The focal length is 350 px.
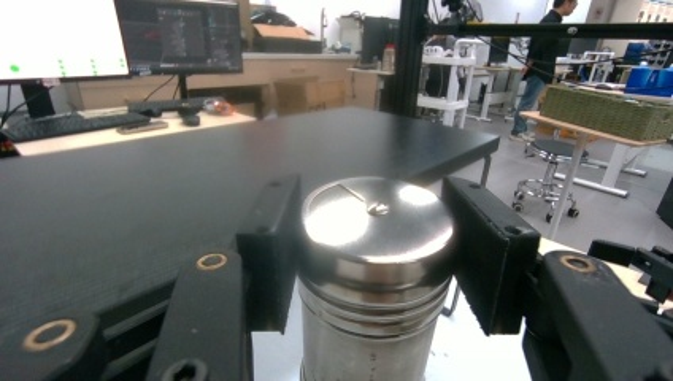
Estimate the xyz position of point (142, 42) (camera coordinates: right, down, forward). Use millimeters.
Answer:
(-823, -631, 1443)

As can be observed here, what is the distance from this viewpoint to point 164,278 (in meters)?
0.121

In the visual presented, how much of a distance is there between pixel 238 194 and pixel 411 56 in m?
1.307

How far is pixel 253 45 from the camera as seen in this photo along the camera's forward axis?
2.775 meters

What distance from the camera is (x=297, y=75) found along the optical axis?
288.1cm

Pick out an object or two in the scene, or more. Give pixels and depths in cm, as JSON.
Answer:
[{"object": "steel canister", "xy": [373, 262], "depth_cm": 6.5}]

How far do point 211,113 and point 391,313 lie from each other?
1587 mm

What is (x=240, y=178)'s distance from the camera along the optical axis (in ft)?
0.728

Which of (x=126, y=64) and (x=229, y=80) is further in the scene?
(x=229, y=80)

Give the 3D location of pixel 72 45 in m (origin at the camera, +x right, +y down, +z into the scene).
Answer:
(-0.961, -0.531, 1.240)

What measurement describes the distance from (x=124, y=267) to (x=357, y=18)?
3.846m

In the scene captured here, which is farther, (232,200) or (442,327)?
(442,327)

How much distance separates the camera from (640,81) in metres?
2.221

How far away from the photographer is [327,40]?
345.7cm

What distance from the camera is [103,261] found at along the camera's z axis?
0.135 metres

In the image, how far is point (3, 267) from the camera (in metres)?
0.132

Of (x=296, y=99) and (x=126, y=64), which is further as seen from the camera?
(x=296, y=99)

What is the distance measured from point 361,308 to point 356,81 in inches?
126.17
